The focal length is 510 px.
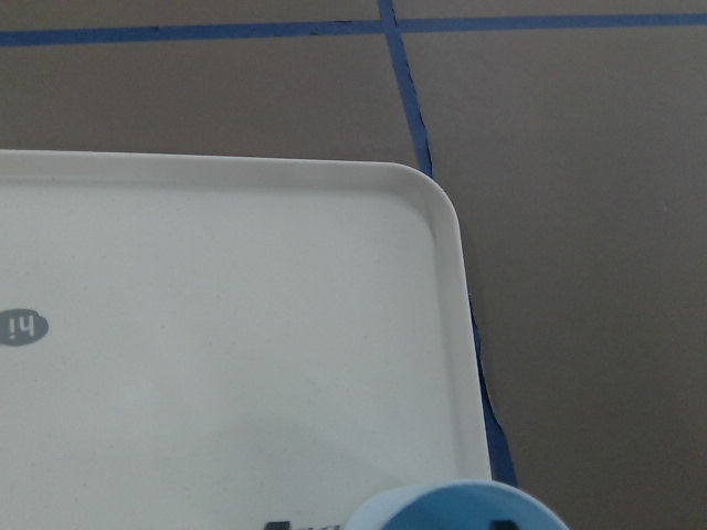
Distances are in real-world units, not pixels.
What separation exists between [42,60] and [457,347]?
258mm

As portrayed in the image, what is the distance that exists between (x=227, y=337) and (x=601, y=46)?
29.6cm

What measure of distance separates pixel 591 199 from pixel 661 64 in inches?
4.83

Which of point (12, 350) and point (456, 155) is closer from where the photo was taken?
point (12, 350)

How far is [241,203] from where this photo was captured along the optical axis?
257 millimetres

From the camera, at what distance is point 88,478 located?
8.23 inches

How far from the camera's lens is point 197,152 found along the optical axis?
262mm

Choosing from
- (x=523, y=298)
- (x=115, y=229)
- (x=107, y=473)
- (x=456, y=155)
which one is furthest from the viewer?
(x=456, y=155)

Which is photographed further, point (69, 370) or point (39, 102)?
point (39, 102)

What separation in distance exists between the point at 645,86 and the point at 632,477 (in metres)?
0.238

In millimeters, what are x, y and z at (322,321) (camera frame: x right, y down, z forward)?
(-15, 26, 245)

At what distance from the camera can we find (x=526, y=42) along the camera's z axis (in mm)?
323

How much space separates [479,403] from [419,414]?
3.0 cm

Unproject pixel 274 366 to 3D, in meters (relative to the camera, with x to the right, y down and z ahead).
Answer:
(-0.036, 0.045, 0.235)

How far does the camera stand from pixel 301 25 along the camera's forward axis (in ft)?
0.977

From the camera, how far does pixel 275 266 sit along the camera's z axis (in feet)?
0.819

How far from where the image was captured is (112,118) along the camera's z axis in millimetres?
261

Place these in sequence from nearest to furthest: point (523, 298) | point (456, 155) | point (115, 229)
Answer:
point (115, 229) < point (523, 298) < point (456, 155)

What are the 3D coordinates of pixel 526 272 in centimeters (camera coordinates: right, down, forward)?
(9.1, 0.2, 27.3)

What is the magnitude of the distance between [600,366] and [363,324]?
0.125m

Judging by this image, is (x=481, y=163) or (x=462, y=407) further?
(x=481, y=163)

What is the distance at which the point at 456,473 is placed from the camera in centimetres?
23.3

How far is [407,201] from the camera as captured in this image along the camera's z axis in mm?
272
